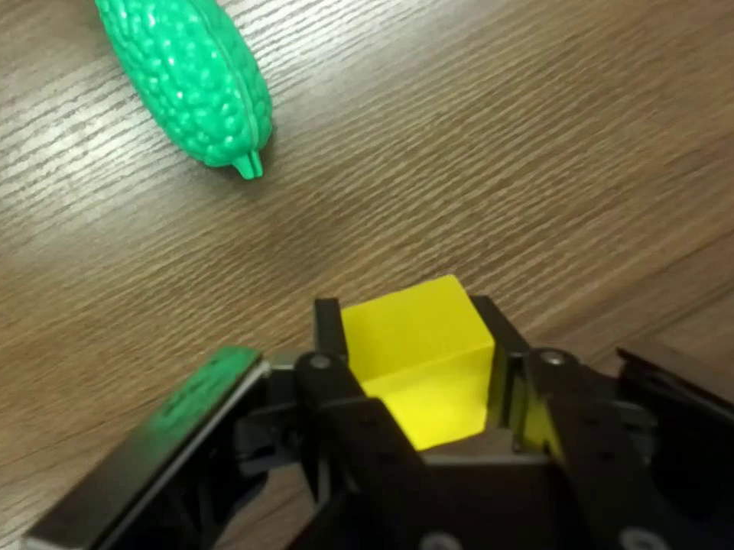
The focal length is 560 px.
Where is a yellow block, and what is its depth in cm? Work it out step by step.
Location: (419, 338)
Opposite edges: (401, 291), (450, 442)
Apparent span = sqrt((450 - 401)^2 + (442 - 291)^2) = 159 px
True span ≈ 4.3 cm
Depth = focal length * true span / apparent span = 560 * 4.3 / 159 = 15.1 cm
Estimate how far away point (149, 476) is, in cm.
9.0
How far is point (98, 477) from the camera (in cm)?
9.1
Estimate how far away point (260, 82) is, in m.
0.20
